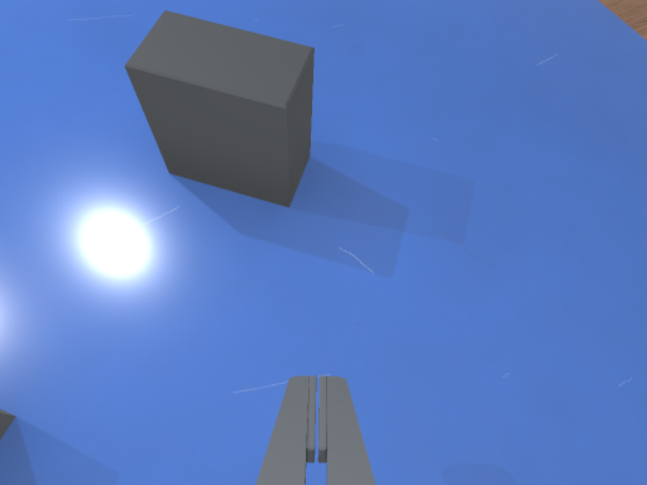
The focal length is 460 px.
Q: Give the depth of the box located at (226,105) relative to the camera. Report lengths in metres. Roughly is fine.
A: 0.17
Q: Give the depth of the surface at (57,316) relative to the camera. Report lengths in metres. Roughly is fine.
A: 0.19
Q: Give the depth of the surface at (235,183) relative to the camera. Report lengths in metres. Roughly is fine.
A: 0.22
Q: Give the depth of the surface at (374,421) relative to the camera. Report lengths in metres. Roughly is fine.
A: 0.18
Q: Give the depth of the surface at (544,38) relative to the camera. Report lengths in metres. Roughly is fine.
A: 0.29
